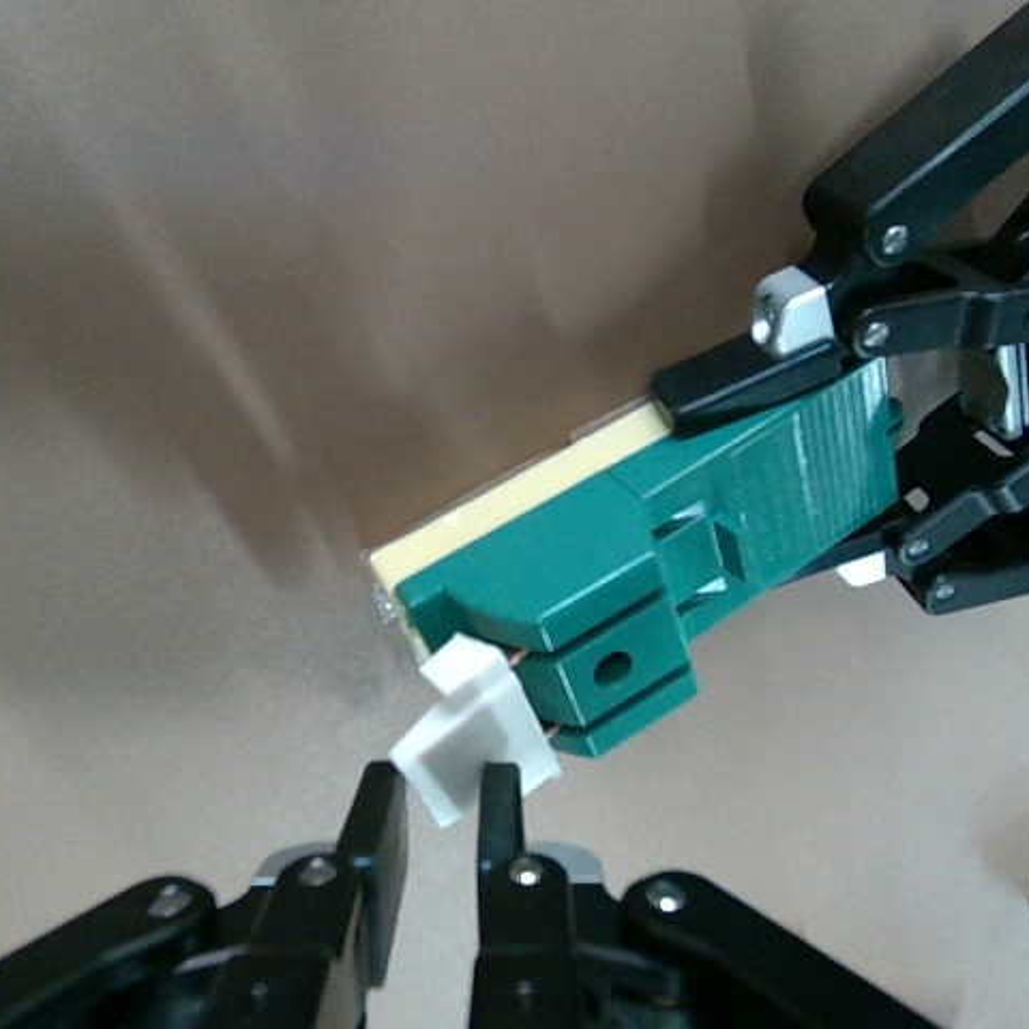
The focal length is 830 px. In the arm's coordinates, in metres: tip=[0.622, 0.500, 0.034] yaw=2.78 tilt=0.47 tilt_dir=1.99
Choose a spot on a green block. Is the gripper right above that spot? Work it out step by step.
Green block: pixel (603, 579)
Going straight down, the gripper lands at: (387, 692)
Gap right in the image ≈ 0.034 m
Gap up in the image ≈ 0.047 m
Image right, in the arm's axes = (cos(yaw), sin(yaw)) = (cos(2.78), sin(2.78)) = (-0.935, 0.354)
Image up, in the arm's axes = (-sin(yaw), cos(yaw)) = (-0.354, -0.935)
Move = gap right · image right + gap up · image up = 0.034 · (-0.935, 0.354) + 0.047 · (-0.354, -0.935) = (-0.048, -0.032) m
New position = tip + move = (0.622, 0.500) + (-0.048, -0.032) = (0.574, 0.468) m
Distance to move = √((-0.048)² + (-0.032)²) = 0.058 m
Lined up (within 0.02 m)? 0.058 ≥ 0.02, so no
